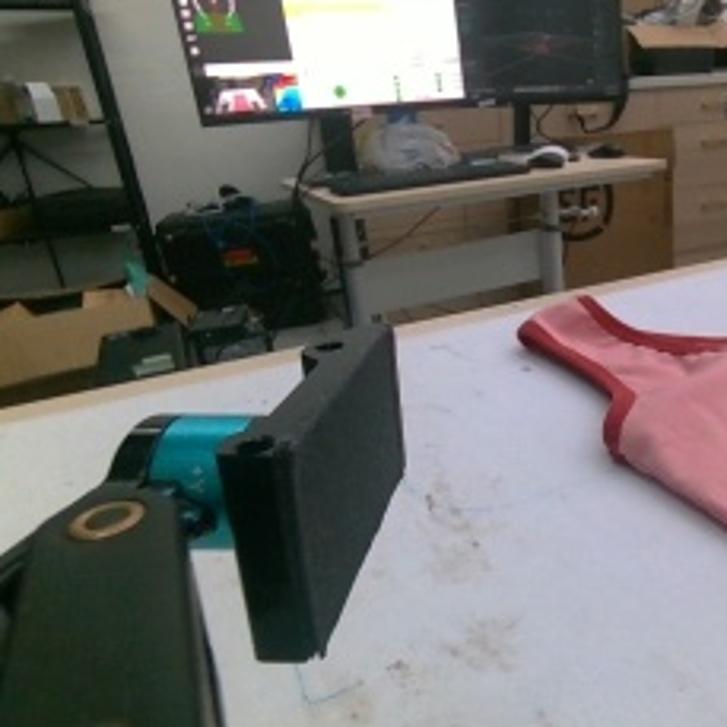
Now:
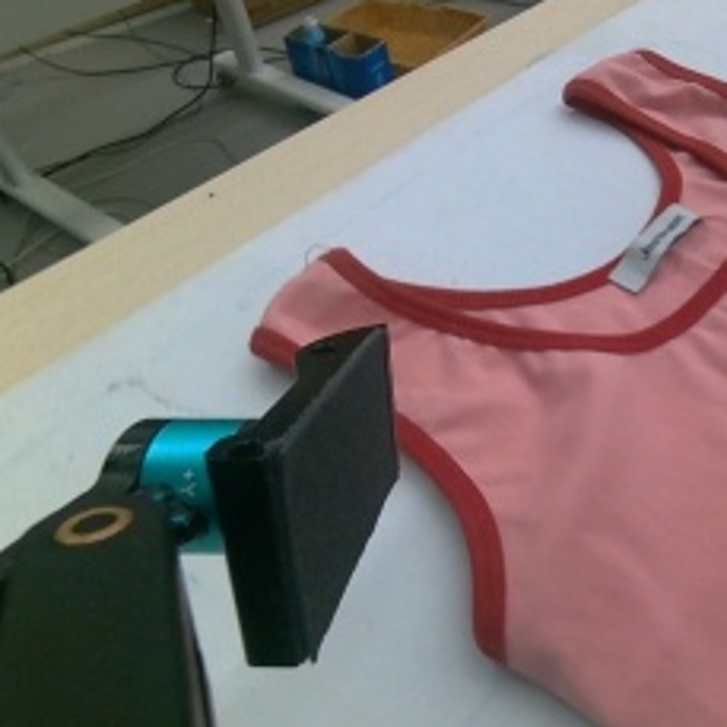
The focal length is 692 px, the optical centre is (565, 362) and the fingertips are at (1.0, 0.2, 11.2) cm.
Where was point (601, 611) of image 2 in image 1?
[688, 434]
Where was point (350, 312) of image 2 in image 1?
[583, 326]
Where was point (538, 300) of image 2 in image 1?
[708, 341]
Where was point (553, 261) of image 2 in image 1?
[725, 329]
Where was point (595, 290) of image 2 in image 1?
out of view
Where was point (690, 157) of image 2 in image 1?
out of view
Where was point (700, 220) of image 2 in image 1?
out of view
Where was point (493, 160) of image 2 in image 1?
[705, 292]
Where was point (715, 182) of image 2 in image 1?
out of view
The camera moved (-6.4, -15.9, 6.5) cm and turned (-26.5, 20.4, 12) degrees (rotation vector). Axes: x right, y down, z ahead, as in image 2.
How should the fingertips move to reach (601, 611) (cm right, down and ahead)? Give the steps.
Same point in image 1: (688, 434)
Lens distortion: small
Corrected for the turn = (688, 434) rotated by (26.5, -20.4, -12) degrees = (413, 99)
Parallax in y = 99 - 611 = -512 px
Pixels from centre = 99 - 362 = -263 px
Depth = (focal length * move down - pixels from centre * move ahead) / parallax = (692 * (-15.9) - (-263) * 6.5) / (-512) = (-11002.8 - (-1709.5)) / (-512) = -9293.3 / (-512) = 18.2 cm
Right of the camera = (x - centre x) * depth / focal length = (601 - 565) * 18.2 / 692 = 0.9 cm
Down from the camera = (y - centre y) * depth / focal length = (611 - 362) * 18.2 / 692 = 6.5 cm
Offset = (right, down, depth) - fingertips = (0.9, 6.5, 18.2) - (1.0, 0.2, 11.2) = (-0.1, 6.3, 7.0) cm
Between the fingers? no
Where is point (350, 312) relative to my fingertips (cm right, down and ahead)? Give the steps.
Same point in image 1: (583, 326)
Lens distortion: small
Corrected for the turn = (583, 326) rotated by (26.5, -20.4, -12) degrees = (258, -19)
Parallax in y = -19 - 312 = -331 px
Pixels from centre = -19 - 362 = -381 px
Depth = (focal length * move down - pixels from centre * move ahead) / parallax = (692 * (-15.9) - (-381) * 6.5) / (-331) = (-11002.8 - (-2476.5)) / (-331) = -8526.3 / (-331) = 25.8 cm
Right of the camera = (x - centre x) * depth / focal length = (350 - 565) * 25.8 / 692 = -8.0 cm
Down from the camera = (y - centre y) * depth / focal length = (312 - 362) * 25.8 / 692 = -1.9 cm
Offset = (right, down, depth) - fingertips = (-8.0, -1.9, 25.8) - (1.0, 0.2, 11.2) = (-9.0, -2.1, 14.6) cm
Between the fingers? no
